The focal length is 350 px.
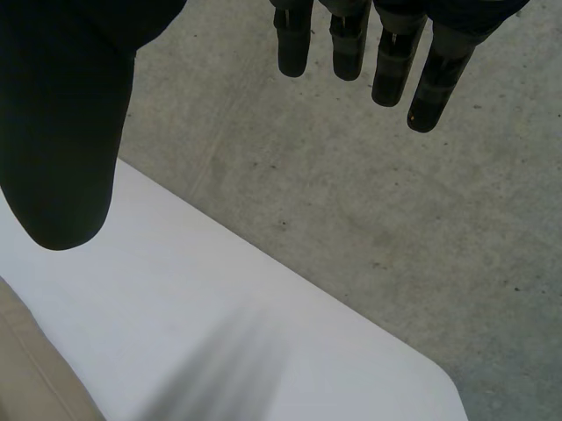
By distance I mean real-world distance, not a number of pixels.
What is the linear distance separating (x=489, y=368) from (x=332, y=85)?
622 millimetres

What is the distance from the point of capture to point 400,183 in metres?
0.646

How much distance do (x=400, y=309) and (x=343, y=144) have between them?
0.345 metres

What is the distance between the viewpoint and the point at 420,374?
61.8cm

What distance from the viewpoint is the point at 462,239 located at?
2.081ft

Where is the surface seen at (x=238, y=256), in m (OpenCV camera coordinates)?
(-0.076, 0.095, 0.670)

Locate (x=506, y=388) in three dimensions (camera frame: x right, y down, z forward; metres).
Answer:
(0.440, 0.348, 0.660)

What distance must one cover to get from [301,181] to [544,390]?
1.976 ft

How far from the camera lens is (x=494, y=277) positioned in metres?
0.631

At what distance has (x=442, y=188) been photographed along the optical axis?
0.628 m

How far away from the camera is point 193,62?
2.324 feet

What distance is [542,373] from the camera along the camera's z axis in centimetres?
63.8

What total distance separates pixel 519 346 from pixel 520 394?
0.100 m

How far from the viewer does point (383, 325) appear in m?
0.699

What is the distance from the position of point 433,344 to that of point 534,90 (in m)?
0.492

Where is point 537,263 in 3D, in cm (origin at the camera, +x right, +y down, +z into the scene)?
(46.2, 10.0, 60.9)

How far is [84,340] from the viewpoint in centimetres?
35.1

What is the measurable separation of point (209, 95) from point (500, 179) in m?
0.573
